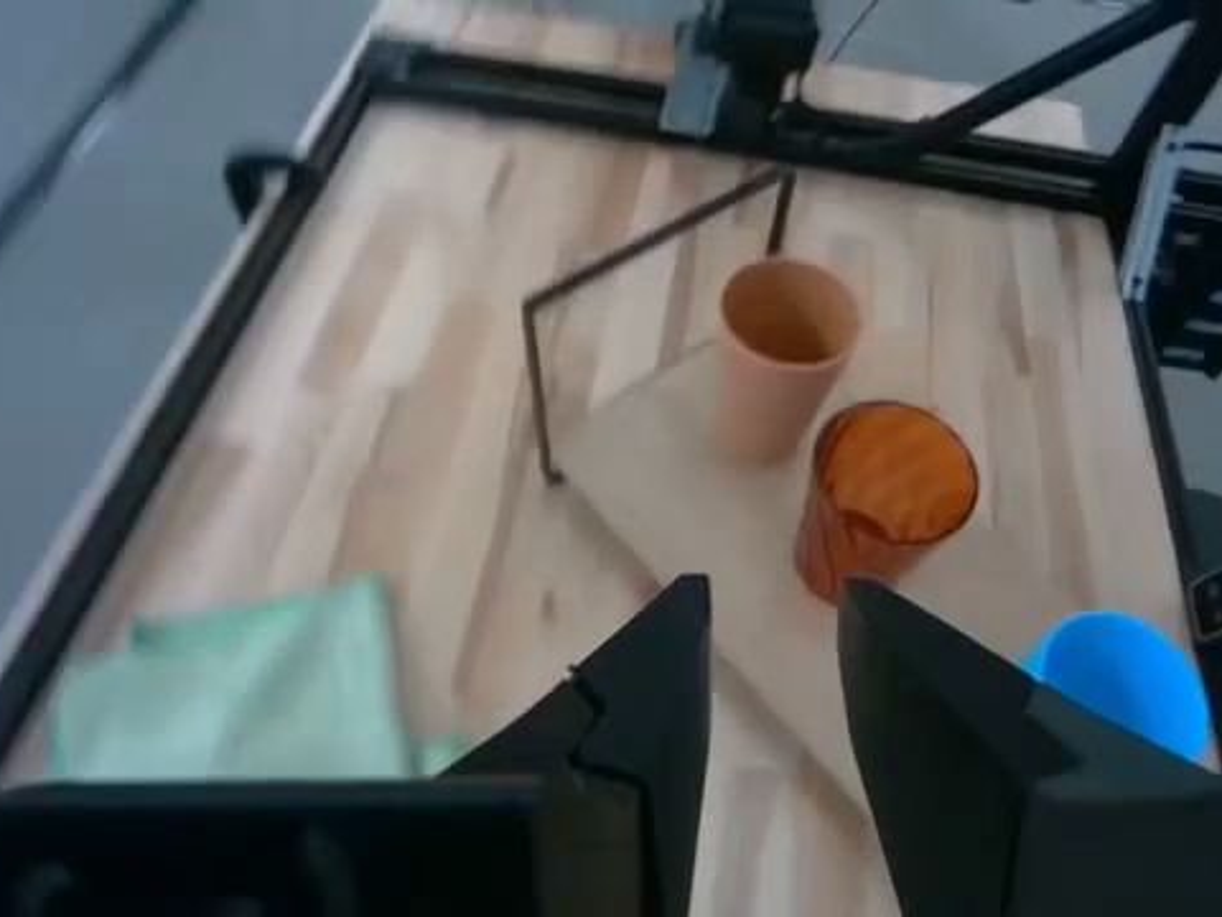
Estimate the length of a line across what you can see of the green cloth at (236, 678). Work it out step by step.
Actual span ≈ 18.9 cm
Opposite edges: (61, 680), (392, 677)
Span in pixels = √((392 - 61)² + (680 - 677)²) = 331 px
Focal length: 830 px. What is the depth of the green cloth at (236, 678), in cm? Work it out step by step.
Distance from the camera = focal length × actual span / span in pixels = 830 × 18.9 / 331 = 47.4 cm
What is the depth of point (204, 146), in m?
2.048
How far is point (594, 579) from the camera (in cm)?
55.5
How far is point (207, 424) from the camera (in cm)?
58.3
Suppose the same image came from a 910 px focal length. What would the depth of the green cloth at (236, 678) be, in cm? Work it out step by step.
Distance from the camera = focal length × actual span / span in pixels = 910 × 18.9 / 331 = 52.0 cm
